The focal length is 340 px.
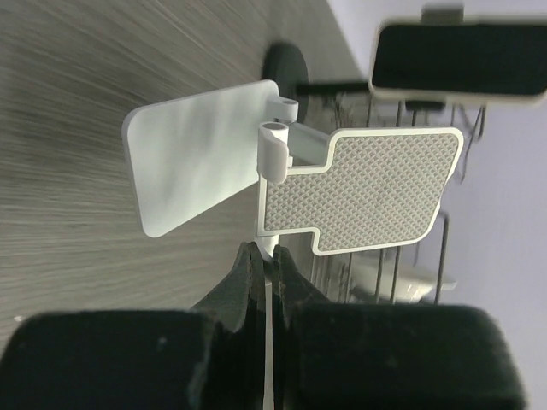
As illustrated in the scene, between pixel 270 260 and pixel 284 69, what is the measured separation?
0.32m

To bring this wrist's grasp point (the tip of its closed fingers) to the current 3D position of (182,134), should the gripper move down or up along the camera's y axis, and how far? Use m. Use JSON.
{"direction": "up", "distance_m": 0.052}

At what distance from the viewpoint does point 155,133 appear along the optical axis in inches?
5.69

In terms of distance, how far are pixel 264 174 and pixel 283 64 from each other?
0.30 meters

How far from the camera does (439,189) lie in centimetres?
16.1

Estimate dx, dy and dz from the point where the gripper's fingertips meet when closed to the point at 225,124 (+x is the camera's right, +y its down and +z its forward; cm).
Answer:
(-2.3, -6.2, 2.9)

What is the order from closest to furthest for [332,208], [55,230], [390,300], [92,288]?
[332,208]
[55,230]
[92,288]
[390,300]

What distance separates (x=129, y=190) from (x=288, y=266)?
0.16 metres

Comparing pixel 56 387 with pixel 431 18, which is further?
pixel 431 18

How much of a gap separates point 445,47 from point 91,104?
296mm

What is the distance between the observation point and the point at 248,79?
352 mm

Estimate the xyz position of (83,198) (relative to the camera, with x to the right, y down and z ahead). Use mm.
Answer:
(-114, -5, 199)

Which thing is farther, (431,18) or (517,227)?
(517,227)

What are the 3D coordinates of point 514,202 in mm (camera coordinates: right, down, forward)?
(581, -10, 802)

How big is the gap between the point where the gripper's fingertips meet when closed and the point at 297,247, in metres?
0.40

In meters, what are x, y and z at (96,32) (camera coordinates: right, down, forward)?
(-0.104, -0.103, 0.194)

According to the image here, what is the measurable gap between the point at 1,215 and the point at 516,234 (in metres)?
0.96

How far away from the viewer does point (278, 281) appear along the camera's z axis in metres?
0.10

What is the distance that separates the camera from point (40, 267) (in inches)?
7.13

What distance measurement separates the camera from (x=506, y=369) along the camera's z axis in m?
0.03

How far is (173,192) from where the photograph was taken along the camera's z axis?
16.6 cm

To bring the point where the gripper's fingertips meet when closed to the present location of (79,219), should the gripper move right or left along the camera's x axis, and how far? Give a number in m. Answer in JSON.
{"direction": "left", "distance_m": 0.113}

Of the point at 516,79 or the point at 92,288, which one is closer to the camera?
the point at 92,288

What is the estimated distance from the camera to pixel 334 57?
60.8cm

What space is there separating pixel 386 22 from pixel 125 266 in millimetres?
317

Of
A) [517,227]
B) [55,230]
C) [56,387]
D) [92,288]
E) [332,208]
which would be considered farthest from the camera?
[517,227]

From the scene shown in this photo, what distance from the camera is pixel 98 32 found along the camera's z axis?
19.6 centimetres
